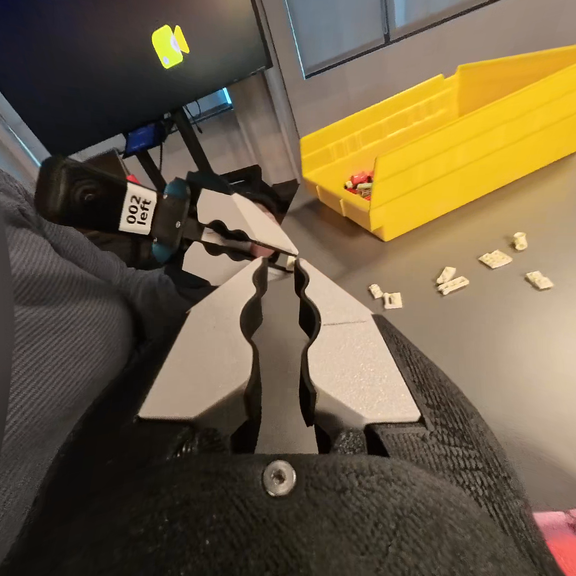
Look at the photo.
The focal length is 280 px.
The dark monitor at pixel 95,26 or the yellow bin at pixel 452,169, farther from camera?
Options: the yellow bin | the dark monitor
the dark monitor
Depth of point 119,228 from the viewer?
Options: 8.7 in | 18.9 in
8.7 in
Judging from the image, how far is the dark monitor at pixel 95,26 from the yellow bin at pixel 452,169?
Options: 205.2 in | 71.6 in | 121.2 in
71.6 in
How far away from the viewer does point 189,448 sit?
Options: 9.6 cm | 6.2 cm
6.2 cm
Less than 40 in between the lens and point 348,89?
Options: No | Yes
No
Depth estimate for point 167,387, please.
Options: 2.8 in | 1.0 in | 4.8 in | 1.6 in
2.8 in
